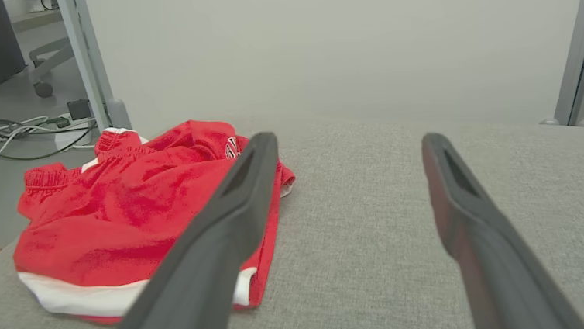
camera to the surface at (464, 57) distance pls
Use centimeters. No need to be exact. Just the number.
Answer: 65
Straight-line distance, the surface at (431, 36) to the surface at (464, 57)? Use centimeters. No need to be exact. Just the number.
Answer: 7
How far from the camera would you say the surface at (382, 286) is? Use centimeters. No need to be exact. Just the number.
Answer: 25
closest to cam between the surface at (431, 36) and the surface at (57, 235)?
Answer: surface at (57, 235)
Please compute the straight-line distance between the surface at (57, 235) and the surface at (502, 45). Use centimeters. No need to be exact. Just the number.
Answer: 68
